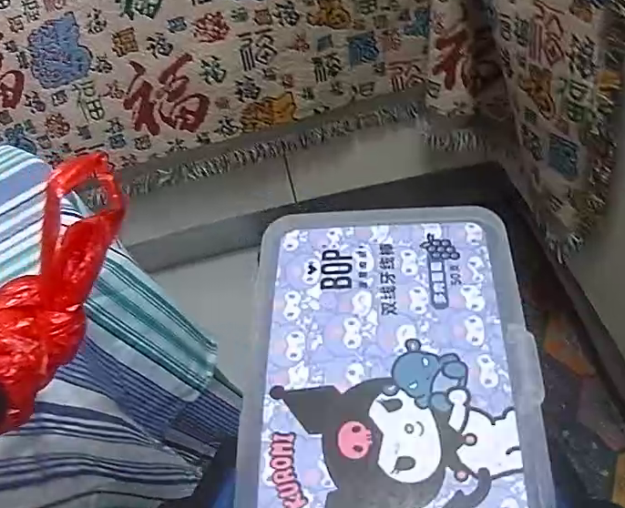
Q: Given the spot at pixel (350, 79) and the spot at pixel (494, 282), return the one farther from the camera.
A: The spot at pixel (350, 79).
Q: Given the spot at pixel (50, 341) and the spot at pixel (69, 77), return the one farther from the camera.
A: The spot at pixel (69, 77).
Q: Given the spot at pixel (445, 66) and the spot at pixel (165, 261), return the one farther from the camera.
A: The spot at pixel (165, 261).
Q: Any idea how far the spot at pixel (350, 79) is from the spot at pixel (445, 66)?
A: 0.143 m.
